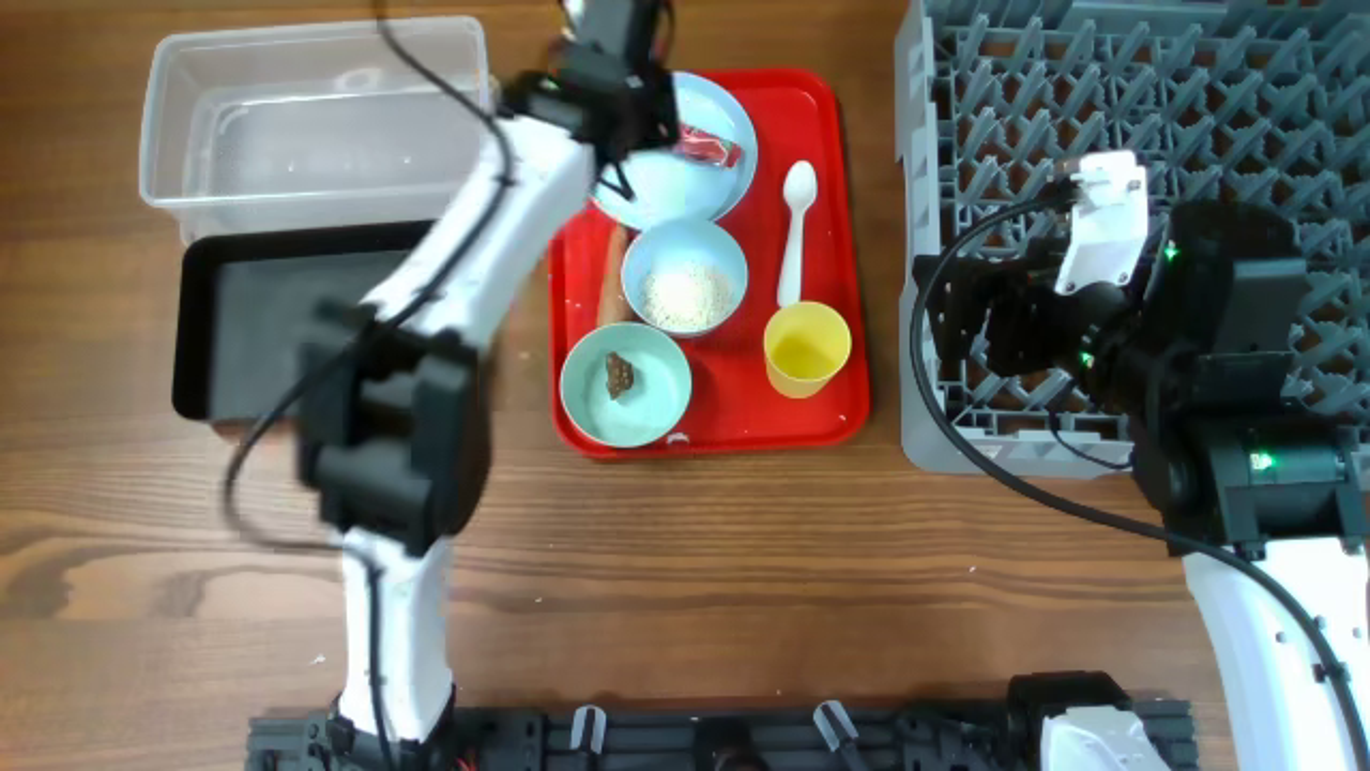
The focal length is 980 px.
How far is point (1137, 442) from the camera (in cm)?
50.0
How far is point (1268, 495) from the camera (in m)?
0.44
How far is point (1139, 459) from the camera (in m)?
0.49
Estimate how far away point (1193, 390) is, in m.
0.48
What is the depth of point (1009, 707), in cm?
70.5
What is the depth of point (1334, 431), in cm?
45.1
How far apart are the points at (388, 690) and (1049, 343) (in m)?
0.47
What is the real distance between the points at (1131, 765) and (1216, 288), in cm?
31.9
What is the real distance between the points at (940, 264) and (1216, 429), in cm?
20.4
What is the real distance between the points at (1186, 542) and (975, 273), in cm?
18.8
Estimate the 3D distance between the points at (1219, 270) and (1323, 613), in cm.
15.9
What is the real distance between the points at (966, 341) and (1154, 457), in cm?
15.7
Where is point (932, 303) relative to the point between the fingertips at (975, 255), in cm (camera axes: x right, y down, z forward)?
-4.0, 3.6, -4.0
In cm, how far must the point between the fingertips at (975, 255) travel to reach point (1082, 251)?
6.8
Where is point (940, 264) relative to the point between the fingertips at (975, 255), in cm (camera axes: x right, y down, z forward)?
-3.9, 1.3, -5.9
